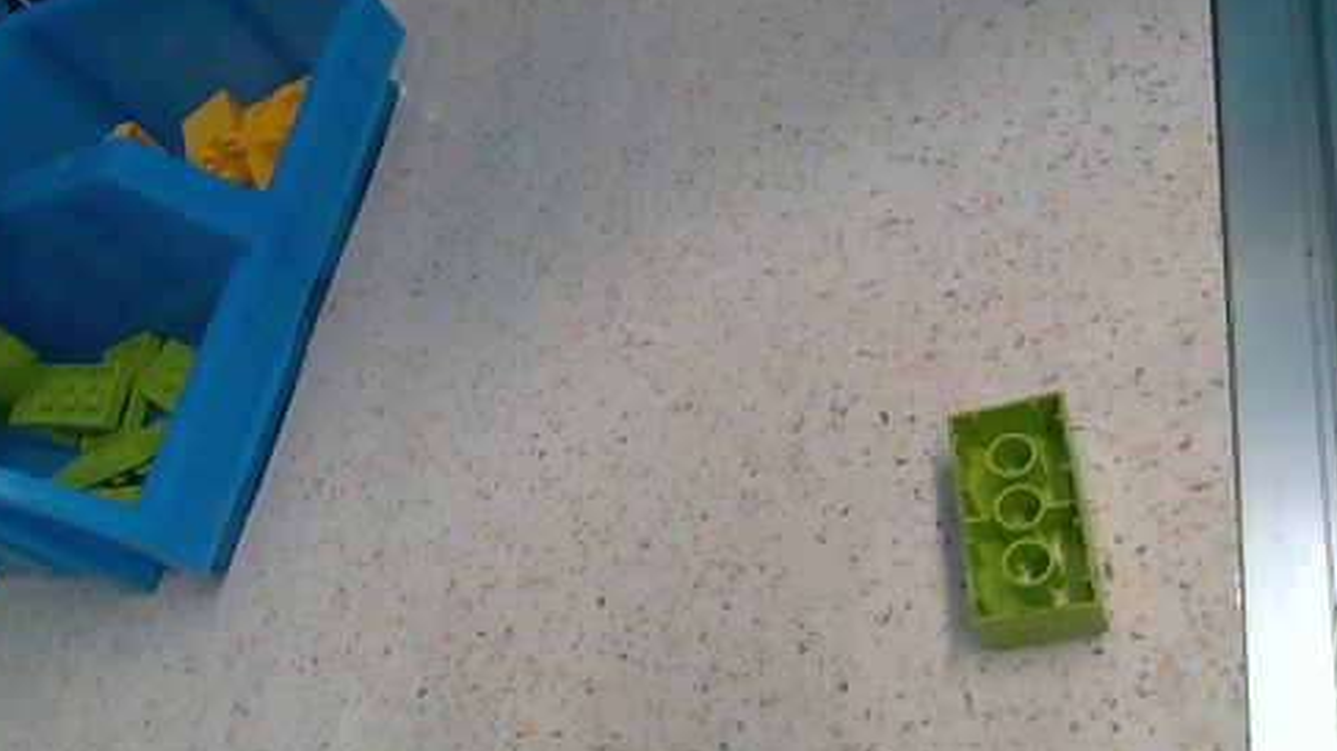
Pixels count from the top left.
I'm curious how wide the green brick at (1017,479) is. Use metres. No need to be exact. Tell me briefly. Maybe 0.03 metres.
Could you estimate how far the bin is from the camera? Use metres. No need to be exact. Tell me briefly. Looks like 0.49 metres.
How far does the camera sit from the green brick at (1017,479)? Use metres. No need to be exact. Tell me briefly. 0.29 metres from the camera.
